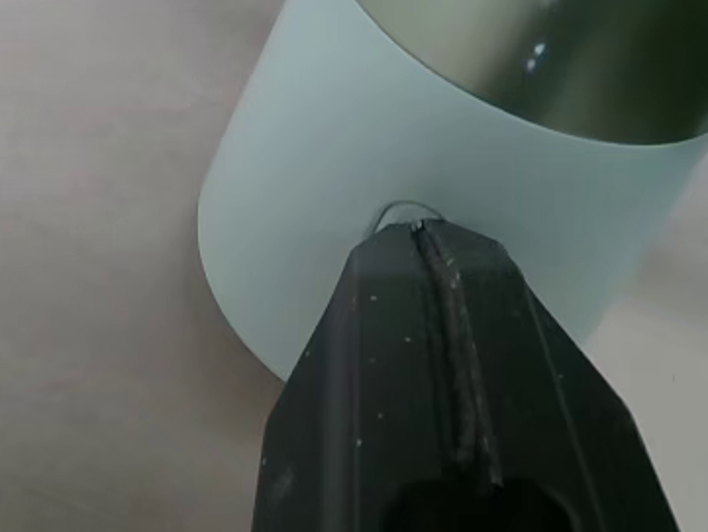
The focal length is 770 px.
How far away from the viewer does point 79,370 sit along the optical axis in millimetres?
126

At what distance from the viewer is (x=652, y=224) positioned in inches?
4.33

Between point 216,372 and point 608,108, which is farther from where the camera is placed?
point 216,372

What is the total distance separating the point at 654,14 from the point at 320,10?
0.042 metres

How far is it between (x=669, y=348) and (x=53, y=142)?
0.426 feet

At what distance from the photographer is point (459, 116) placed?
9.1cm

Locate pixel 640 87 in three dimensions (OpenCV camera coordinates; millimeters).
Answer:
(34, -21, 87)

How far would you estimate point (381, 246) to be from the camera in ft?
0.290

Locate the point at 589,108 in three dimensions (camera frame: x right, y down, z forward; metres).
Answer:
(0.028, -0.019, 0.088)

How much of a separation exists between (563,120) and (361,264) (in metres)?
0.030

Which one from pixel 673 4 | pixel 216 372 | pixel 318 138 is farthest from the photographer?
pixel 216 372

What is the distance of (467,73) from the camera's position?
0.289 feet

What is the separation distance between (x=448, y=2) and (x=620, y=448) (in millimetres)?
52

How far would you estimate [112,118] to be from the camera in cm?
15.8

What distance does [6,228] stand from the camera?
0.452 feet

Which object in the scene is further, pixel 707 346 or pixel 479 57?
pixel 707 346

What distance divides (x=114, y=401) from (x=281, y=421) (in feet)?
0.217

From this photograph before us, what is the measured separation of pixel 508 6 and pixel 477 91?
0.010 m

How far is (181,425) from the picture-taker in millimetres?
124

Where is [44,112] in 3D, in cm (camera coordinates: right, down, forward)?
(-6.3, -3.1, 15.5)

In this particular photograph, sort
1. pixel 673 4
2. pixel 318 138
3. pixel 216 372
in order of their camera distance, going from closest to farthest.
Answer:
pixel 673 4 → pixel 318 138 → pixel 216 372

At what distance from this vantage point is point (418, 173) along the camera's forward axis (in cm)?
9.6

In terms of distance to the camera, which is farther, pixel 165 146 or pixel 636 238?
pixel 165 146
